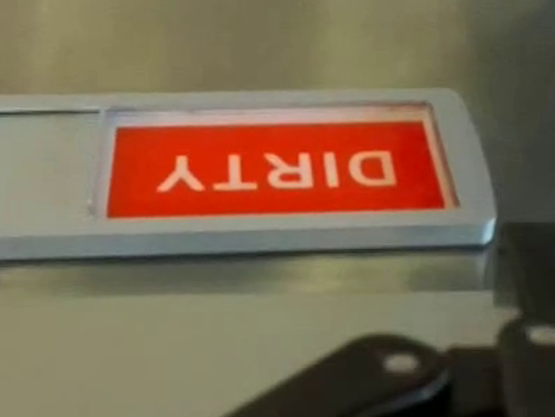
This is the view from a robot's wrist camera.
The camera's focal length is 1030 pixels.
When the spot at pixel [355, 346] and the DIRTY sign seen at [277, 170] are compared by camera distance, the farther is the DIRTY sign seen at [277, 170].
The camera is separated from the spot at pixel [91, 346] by 7.7 in.
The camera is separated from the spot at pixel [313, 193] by 9.1 in.
